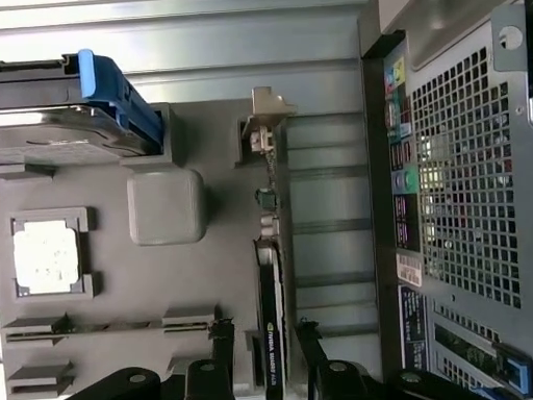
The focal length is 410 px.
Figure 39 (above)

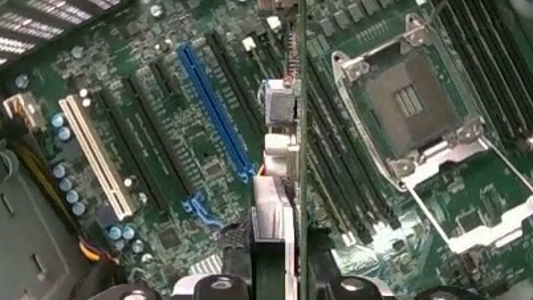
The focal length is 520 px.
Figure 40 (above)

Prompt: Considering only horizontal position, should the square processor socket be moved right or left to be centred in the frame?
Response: Left.

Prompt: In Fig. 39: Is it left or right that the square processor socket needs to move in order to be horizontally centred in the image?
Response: Right.

